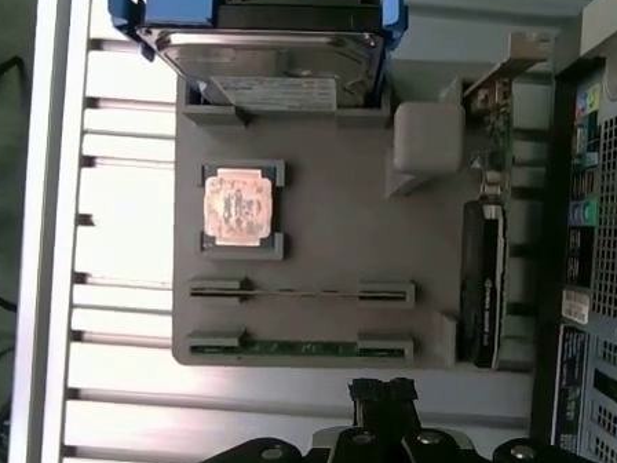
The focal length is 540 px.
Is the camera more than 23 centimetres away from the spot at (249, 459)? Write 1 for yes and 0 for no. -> 0
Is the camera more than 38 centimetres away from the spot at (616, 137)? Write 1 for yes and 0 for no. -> 0
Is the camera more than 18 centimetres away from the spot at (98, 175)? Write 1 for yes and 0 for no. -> 1
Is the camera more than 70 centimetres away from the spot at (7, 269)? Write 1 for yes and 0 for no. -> 1
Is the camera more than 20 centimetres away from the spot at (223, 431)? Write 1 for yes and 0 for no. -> 1
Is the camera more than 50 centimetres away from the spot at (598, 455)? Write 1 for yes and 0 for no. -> 0
